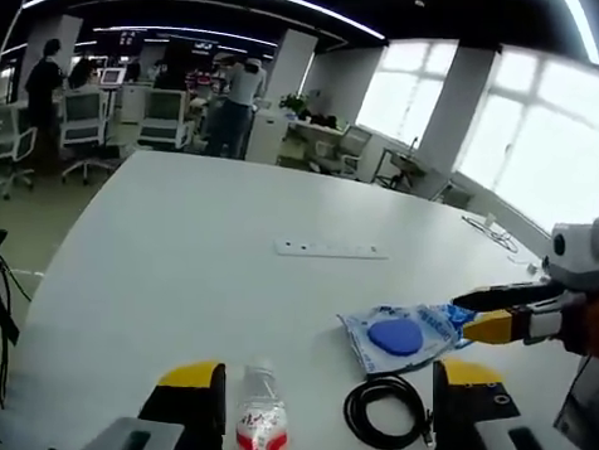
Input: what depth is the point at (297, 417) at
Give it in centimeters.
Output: 24.1 centimeters
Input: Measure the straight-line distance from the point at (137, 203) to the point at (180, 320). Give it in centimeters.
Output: 36.7 centimeters
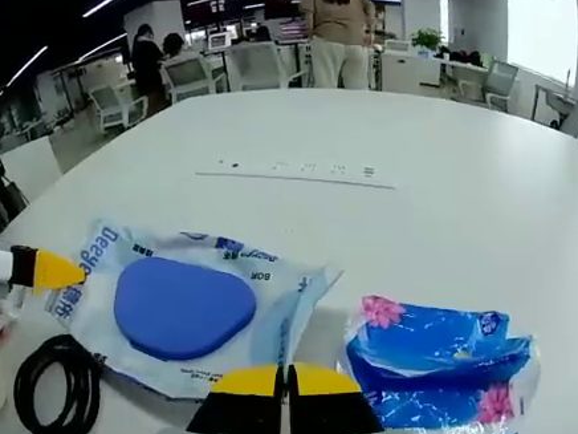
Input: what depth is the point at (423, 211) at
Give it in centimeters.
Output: 29.5 centimeters
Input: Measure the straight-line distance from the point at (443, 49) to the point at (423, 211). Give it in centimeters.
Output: 338.9 centimeters
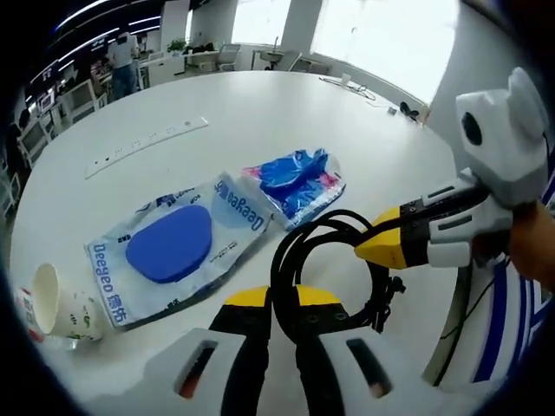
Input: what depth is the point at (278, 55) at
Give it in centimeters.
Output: 201.4 centimeters
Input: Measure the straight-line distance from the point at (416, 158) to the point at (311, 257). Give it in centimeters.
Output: 54.4 centimeters
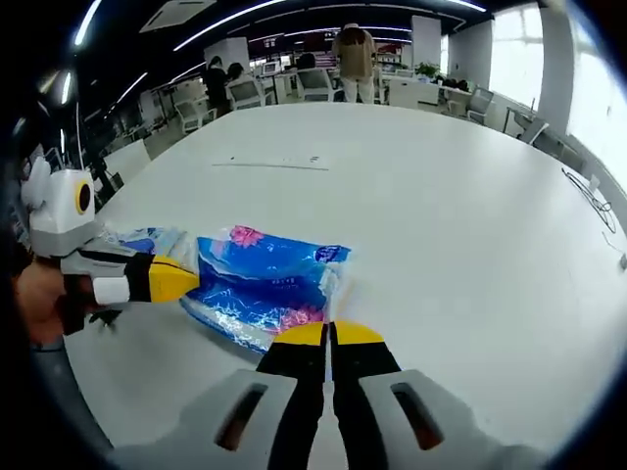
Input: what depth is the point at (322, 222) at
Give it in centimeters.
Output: 25.6 centimeters
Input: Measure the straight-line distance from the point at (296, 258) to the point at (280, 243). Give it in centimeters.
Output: 2.2 centimeters
